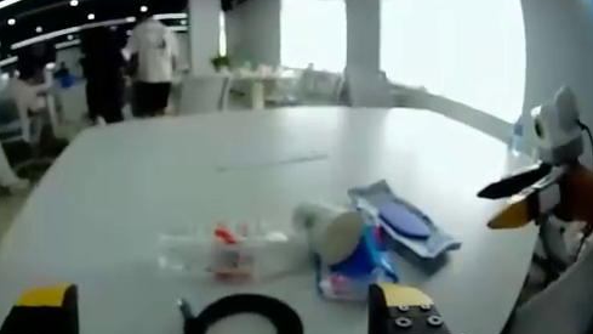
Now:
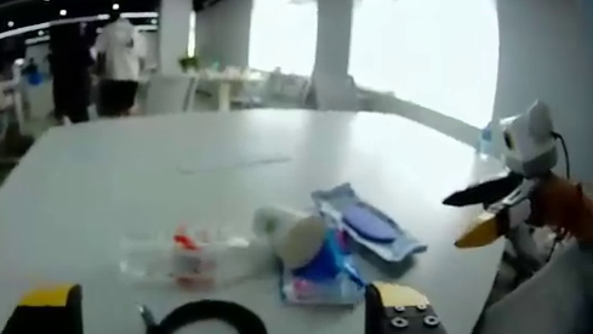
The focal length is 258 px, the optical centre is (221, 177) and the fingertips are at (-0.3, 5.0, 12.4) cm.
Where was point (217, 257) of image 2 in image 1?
[255, 252]
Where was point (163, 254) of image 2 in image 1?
[202, 249]
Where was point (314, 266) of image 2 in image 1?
[351, 262]
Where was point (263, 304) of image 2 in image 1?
[300, 298]
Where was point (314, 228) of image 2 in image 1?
[351, 225]
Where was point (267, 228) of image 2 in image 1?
[306, 224]
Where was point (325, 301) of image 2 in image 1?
[361, 297]
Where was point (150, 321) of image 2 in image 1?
[189, 314]
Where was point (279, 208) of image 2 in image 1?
[317, 204]
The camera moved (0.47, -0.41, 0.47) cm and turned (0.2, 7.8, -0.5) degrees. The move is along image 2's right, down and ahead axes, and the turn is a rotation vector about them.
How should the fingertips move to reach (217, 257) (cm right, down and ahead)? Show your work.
Same point in image 1: (255, 252)
Lens distortion: small
Without the rotation = (255, 252) rotated by (-0.2, -7.8, 0.5) degrees = (219, 252)
Disparity in y = 252 - 257 = -5 px, too small to triangulate
Depth ≈ 27.0 cm
Right of the camera ≈ -0.4 cm
Down from the camera ≈ 8.6 cm
Offset = (right, down, depth) - fingertips = (-0.4, 8.6, 27.0) - (-0.3, 5.0, 12.4) = (-0.1, 3.6, 14.6) cm
Would the fingertips close on that exact spot? no
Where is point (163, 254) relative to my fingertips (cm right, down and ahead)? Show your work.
Same point in image 1: (202, 249)
Lens distortion: small
Without the rotation = (202, 249) rotated by (-0.2, -7.8, 0.5) degrees = (165, 251)
Disparity in y = 251 - 254 = -3 px, too small to triangulate
Depth ≈ 26.5 cm
Right of the camera ≈ -6.3 cm
Down from the camera ≈ 8.3 cm
Offset = (right, down, depth) - fingertips = (-6.3, 8.3, 26.5) - (-0.3, 5.0, 12.4) = (-6.0, 3.3, 14.1) cm
Would the fingertips close on that exact spot? no
